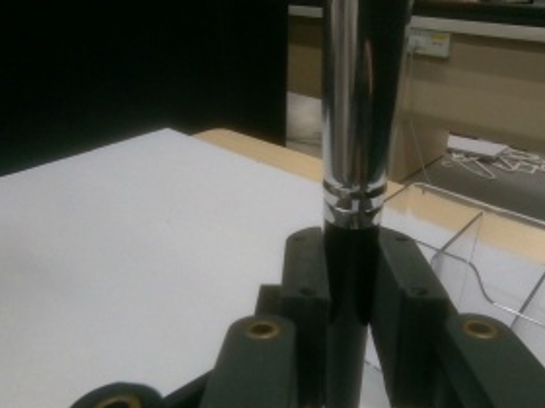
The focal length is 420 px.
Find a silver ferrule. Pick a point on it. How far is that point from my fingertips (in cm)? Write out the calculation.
Where the fingertips would meet: at (340, 258), depth ≈ 11.2 cm
Silver ferrule: at (366, 24), depth ≈ 6.0 cm
Forward = object depth − fingertip depth = 6.0 − 11.2 = -5.2 cm
Right of the fingertips ≈ 0.0 cm
Down from the fingertips ≈ -3.6 cm
Total distance = √(forward² + right² + down²) = √((-5.2)² + 0.0² + (-3.6)²) = 6.3 cm
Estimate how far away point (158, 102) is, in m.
1.08
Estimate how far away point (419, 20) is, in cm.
143.5
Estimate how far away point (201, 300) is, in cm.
31.4
